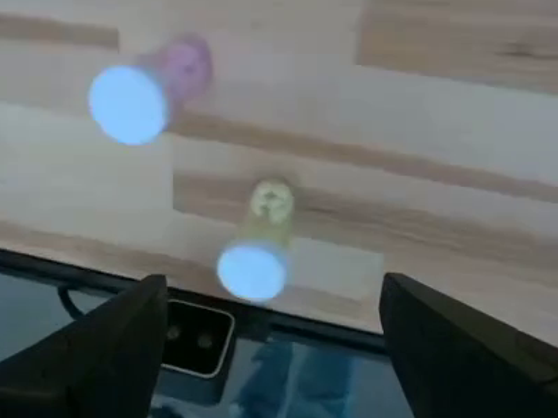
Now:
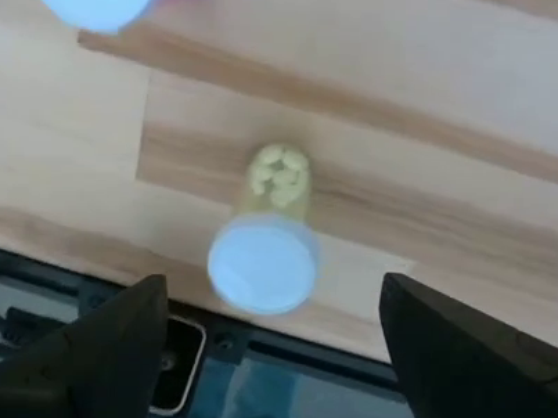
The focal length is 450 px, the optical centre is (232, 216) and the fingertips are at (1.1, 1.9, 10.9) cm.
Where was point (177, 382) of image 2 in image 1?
[215, 356]
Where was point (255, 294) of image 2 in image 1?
[249, 288]
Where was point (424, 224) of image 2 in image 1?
[384, 227]
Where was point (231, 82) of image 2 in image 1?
[235, 140]
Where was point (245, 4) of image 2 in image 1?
[236, 91]
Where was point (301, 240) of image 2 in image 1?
[272, 248]
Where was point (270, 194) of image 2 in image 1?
[267, 215]
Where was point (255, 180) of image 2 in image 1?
[255, 206]
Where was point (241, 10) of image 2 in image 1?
[234, 95]
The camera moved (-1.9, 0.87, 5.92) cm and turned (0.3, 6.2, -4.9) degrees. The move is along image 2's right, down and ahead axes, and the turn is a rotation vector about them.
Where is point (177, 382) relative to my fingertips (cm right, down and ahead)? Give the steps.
In image 1: (215, 356)
Lens distortion: small
Corrected for the turn = (215, 356) rotated by (-0.3, -6.2, 4.9) degrees = (154, 356)
Parallax in y = 356 - 382 = -26 px
Pixels from centre = 356 - 216 = 140 px
Depth = (focal length · move down - pixels from centre · move ahead) / parallax = (450 · 0.87 - 140 · 5.92) / (-26) = (391.5 - 828.8) / (-26) = -437.3 / (-26) = 16.8 cm
Right of the camera = (x - centre x) · depth / focal length = (177 - 232) · 16.8 / 450 = -2.1 cm
Down from the camera = (y - centre y) · depth / focal length = (382 - 216) · 16.8 / 450 = 6.2 cm
From the fingertips = (right, down, depth) - fingertips = (-2.1, 6.2, 16.8) - (1.1, 1.9, 10.9) = (-3.2, 4.3, 5.9) cm
Would the fingertips close on that exact spot? no
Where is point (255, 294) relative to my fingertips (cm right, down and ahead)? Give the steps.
In image 1: (249, 288)
Lens distortion: small
Corrected for the turn = (249, 288) rotated by (-0.3, -6.2, 4.9) degrees = (194, 290)
Parallax in x = 194 - 255 = -61 px
Pixels from centre = 194 - 232 = -38 px
Depth = (focal length · move right - pixels from centre · move ahead) / parallax = (450 · (-1.9) - (-38) · 5.92) / (-61) = (-855 - (-224.96)) / (-61) = -630.04 / (-61) = 10.3 cm
Right of the camera = (x - centre x) · depth / focal length = (255 - 232) · 10.3 / 450 = 0.5 cm
Down from the camera = (y - centre y) · depth / focal length = (294 - 216) · 10.3 / 450 = 1.8 cm
From the fingertips = (right, down, depth) - fingertips = (0.5, 1.8, 10.3) - (1.1, 1.9, 10.9) = (-0.6, -0.1, -0.6) cm
Would the fingertips close on that exact spot? yes
